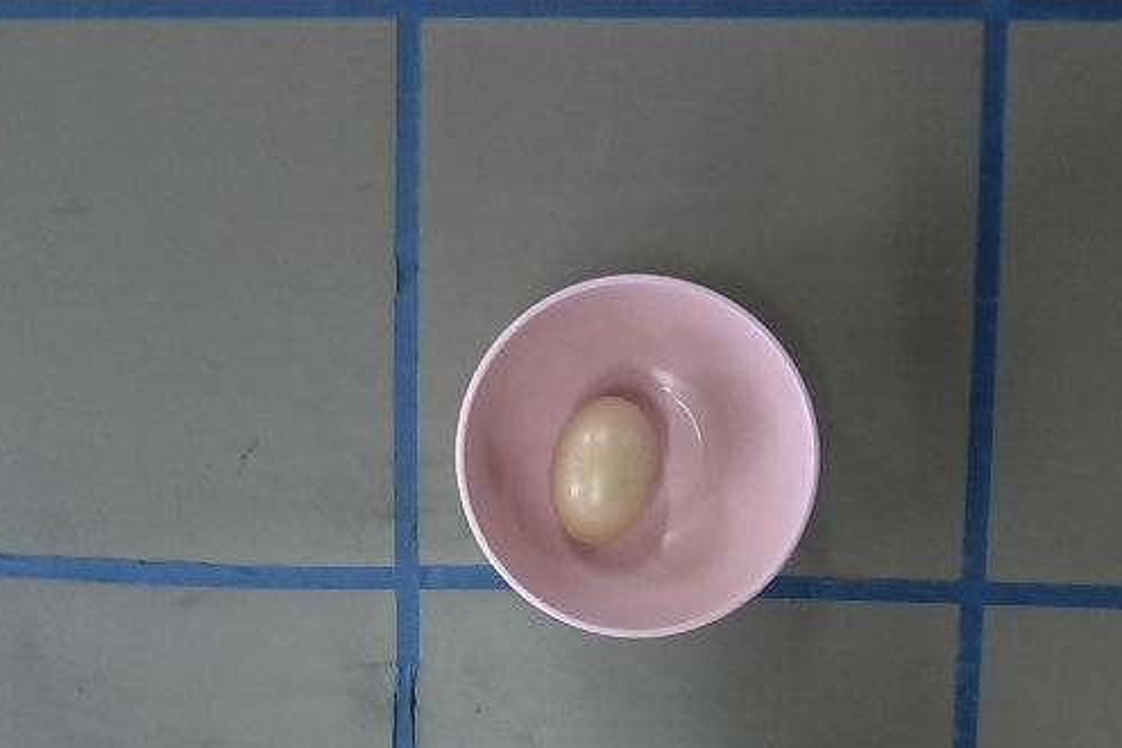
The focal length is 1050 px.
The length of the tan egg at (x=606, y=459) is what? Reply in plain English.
It's 0.058 m long.
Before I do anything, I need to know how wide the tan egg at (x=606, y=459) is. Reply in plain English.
Close to 0.041 m.
